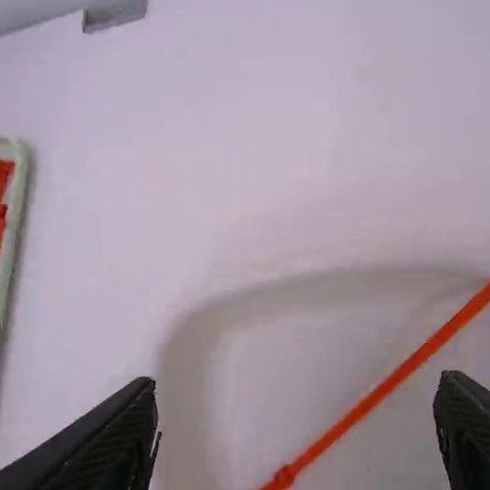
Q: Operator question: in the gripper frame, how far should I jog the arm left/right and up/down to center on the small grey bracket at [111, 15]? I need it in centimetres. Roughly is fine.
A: Left: 17 centimetres, up: 11 centimetres
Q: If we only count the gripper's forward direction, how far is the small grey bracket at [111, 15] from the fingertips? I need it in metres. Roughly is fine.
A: About 0.34 metres
